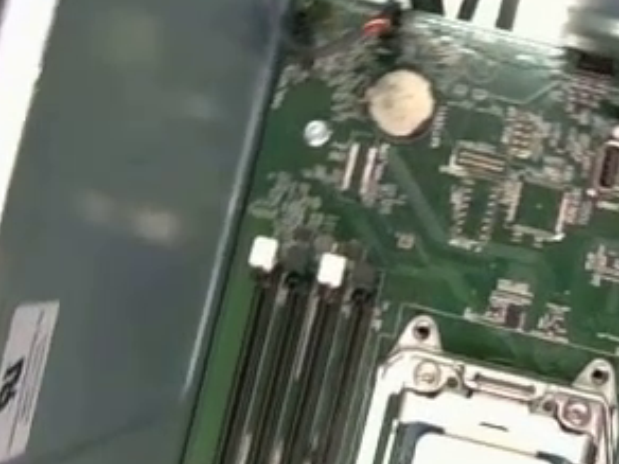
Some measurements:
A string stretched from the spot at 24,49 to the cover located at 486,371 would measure 170 millimeters.
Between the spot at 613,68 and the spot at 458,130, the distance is 51 millimeters.
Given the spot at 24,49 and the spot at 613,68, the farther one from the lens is the spot at 613,68.
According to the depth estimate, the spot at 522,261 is 252 millimeters from the camera.
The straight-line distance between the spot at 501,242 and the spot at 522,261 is 9 millimeters.
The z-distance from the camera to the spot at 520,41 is 257 millimeters.
